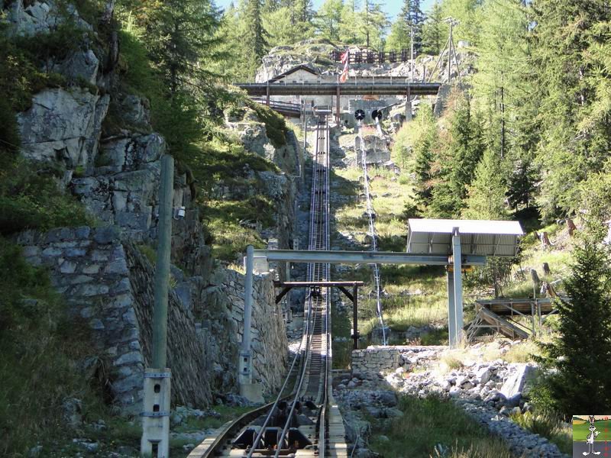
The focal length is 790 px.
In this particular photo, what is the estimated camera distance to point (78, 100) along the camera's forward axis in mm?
20328

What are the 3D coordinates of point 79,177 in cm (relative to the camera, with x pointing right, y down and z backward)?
(-573, -131, -2011)

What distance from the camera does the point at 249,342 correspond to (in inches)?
891

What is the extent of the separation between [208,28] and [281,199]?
53.4 ft

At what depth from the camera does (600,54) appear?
36.1 meters

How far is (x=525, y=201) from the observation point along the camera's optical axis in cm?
4872

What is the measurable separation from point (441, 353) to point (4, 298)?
19802 millimetres

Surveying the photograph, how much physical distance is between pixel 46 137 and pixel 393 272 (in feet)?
102

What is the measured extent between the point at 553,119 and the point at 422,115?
3177 cm

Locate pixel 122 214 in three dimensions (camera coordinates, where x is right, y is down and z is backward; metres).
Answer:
(-4.73, -0.38, -20.45)

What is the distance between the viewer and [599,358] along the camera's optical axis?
56.5 feet

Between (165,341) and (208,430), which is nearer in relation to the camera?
(165,341)

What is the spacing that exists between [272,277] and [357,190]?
102ft

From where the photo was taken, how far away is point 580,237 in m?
30.3

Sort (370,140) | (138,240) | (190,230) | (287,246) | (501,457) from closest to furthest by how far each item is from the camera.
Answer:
(501,457), (138,240), (190,230), (287,246), (370,140)

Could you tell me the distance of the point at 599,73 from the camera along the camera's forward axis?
119 ft

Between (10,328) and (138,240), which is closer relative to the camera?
(10,328)

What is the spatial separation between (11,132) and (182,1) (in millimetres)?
23687

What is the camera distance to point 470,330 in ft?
104

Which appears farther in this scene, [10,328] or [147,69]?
[147,69]

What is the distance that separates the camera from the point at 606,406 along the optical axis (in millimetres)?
16375

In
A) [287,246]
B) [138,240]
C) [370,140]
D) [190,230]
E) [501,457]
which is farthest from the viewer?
[370,140]

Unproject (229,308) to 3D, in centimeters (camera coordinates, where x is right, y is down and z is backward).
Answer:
(-259, 270, -2702)
